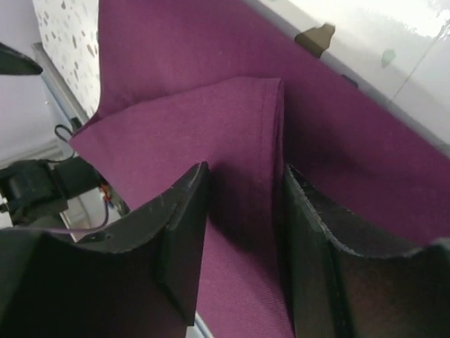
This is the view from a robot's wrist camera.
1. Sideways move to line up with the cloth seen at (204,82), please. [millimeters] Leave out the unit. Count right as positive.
-18
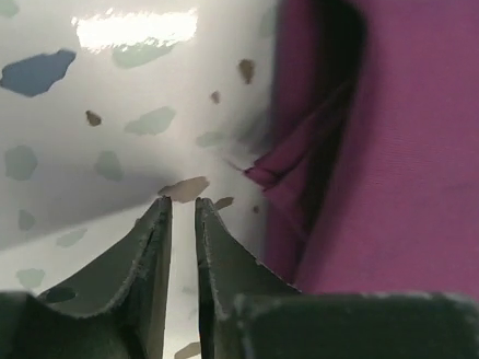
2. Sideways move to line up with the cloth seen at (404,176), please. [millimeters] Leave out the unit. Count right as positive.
68
